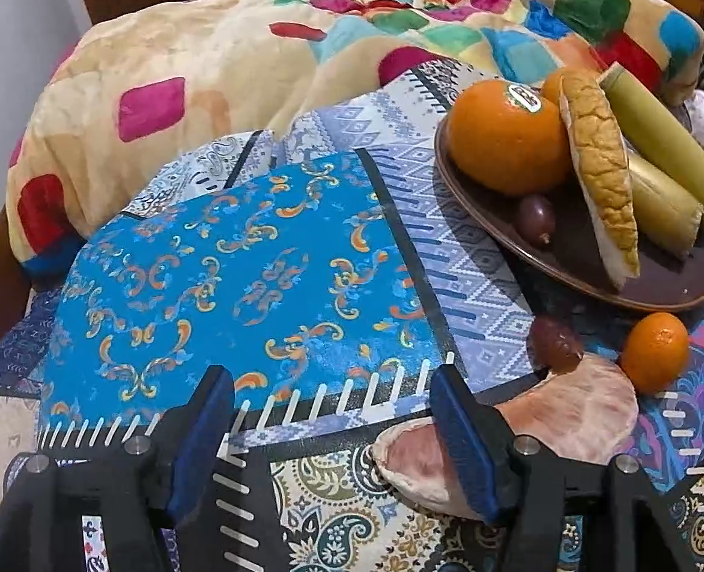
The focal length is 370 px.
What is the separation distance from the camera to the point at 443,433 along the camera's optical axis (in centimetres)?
10.1

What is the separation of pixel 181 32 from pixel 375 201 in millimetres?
529

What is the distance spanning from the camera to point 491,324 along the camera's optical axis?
0.14m

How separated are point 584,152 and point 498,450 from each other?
0.11m

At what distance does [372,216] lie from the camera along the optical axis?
182 millimetres

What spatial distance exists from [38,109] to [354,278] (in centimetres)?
56.5

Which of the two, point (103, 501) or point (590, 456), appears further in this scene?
point (590, 456)

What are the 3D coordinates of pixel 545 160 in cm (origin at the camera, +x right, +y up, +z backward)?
(8.6, 5.5, -14.0)

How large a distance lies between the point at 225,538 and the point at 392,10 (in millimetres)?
729

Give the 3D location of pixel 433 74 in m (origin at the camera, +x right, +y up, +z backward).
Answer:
(0.082, 0.205, -0.312)

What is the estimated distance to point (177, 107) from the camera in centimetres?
34.5

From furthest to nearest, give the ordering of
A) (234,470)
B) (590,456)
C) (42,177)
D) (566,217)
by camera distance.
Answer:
1. (42,177)
2. (566,217)
3. (234,470)
4. (590,456)

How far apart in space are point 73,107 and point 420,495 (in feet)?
1.87

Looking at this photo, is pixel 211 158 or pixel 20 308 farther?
pixel 20 308

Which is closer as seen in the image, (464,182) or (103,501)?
(103,501)

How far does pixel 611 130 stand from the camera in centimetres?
10.6

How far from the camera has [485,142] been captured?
14.6cm

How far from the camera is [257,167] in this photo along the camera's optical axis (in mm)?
315

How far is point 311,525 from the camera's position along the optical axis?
10.3 centimetres

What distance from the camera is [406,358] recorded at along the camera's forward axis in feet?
0.45

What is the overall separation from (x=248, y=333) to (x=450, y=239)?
0.330 ft

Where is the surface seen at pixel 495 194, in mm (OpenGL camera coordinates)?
(71, 45, -169)

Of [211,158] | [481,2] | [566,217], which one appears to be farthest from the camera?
[481,2]
